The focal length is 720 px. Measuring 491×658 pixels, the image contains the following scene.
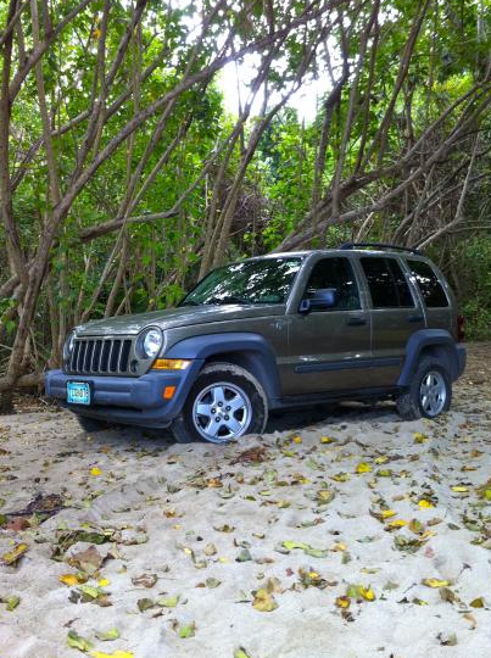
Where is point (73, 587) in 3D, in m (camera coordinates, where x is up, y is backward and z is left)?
(-1.19, -3.33, 0.79)

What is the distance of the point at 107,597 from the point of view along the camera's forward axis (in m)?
3.25

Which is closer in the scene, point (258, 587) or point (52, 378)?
point (258, 587)

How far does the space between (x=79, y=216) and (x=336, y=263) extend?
13.1 ft

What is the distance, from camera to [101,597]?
10.6 feet

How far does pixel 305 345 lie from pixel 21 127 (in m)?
8.05

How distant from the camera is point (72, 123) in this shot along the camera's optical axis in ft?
28.3

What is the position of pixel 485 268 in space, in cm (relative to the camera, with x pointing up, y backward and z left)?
(164, -1977, -655)

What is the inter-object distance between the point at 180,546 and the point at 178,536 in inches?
6.0

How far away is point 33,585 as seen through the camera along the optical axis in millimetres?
3333

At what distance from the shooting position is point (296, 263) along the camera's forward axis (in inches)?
266

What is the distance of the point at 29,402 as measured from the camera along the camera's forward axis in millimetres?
10350

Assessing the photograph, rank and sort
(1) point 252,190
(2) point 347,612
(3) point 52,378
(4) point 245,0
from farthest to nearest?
1. (1) point 252,190
2. (4) point 245,0
3. (3) point 52,378
4. (2) point 347,612

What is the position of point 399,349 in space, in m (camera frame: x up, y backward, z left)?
(-0.20, -7.21, -1.53)

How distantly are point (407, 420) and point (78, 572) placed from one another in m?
4.42

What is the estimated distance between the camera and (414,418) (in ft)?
23.9

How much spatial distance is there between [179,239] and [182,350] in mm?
4403

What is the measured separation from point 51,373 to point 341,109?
6903 mm

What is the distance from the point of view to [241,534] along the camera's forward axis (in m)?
4.00

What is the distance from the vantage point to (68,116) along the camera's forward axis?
9.74 meters

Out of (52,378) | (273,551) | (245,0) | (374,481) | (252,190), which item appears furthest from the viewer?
(252,190)

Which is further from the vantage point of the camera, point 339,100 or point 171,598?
point 339,100

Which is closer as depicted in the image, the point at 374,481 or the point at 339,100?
the point at 374,481
